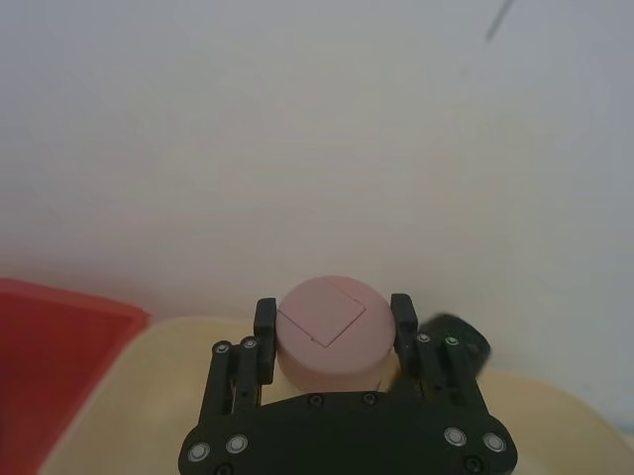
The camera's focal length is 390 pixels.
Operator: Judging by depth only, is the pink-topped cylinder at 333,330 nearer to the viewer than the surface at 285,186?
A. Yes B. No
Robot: A
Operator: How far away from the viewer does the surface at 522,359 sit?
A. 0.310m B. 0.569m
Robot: A
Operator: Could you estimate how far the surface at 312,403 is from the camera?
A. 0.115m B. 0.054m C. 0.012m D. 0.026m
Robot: A
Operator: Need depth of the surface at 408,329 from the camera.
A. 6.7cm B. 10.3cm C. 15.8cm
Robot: C
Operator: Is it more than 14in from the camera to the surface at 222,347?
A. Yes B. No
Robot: B
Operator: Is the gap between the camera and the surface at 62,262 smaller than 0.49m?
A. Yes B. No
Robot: A
